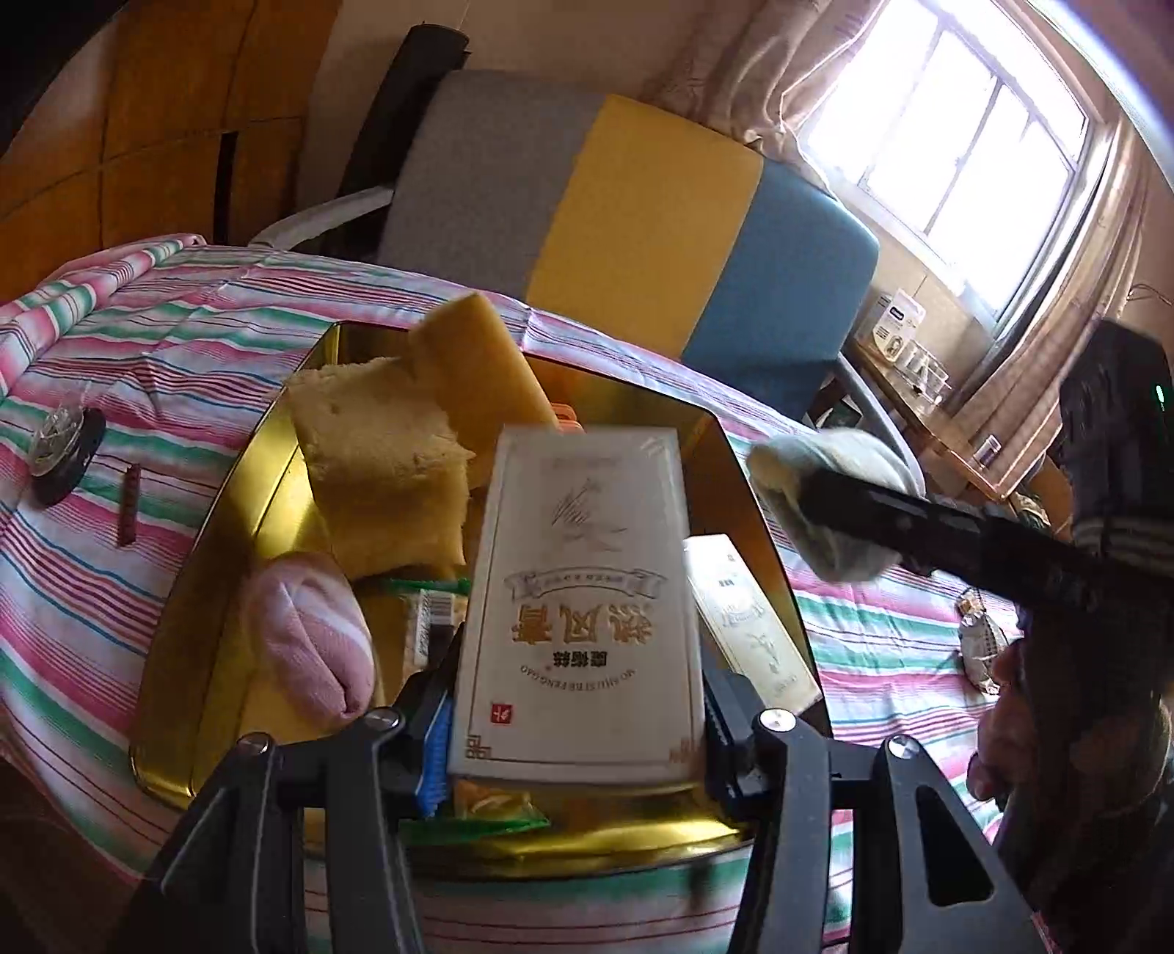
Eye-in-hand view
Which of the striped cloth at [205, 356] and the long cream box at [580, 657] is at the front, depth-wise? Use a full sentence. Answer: Looking at the striped cloth at [205, 356] and the long cream box at [580, 657], what sits nearer the lens is the long cream box.
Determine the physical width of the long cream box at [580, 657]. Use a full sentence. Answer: Side to side, the width of the long cream box at [580, 657] is about 1.9 inches.
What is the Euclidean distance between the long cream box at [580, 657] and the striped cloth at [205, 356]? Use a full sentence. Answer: The striped cloth at [205, 356] lies at a distance from the long cream box at [580, 657] of about 14.2 inches.
